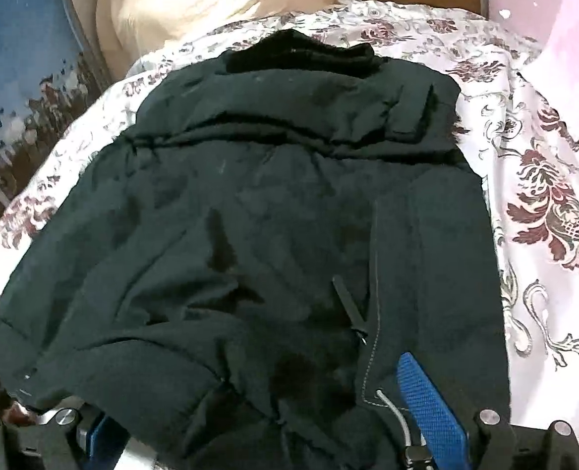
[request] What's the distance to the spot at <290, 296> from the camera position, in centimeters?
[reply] approximately 19.6 centimeters
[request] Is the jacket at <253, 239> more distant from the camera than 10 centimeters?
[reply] yes
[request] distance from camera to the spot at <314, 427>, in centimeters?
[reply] approximately 12.1 centimeters
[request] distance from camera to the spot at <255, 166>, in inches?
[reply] approximately 12.2 inches
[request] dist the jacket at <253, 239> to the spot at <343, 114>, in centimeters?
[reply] approximately 20.3 centimeters
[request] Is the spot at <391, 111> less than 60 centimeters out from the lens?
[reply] yes
